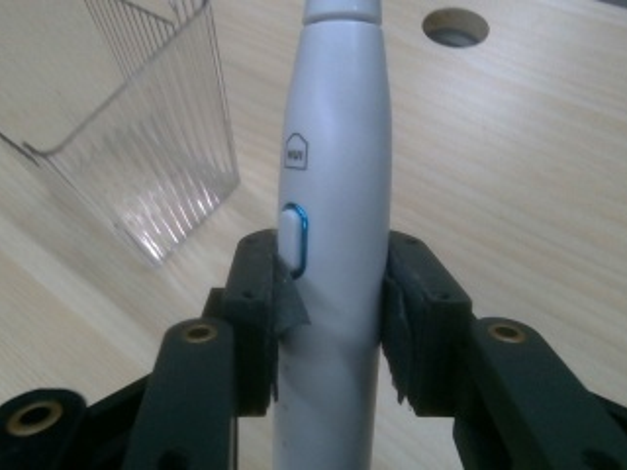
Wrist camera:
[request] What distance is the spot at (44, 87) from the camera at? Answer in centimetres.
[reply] 22.7 centimetres
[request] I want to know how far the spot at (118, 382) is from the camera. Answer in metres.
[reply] 0.208 metres
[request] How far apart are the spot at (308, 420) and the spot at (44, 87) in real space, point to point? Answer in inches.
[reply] 9.3 inches
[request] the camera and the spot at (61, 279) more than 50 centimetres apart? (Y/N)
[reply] N
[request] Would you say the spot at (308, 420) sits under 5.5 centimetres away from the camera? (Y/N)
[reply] N
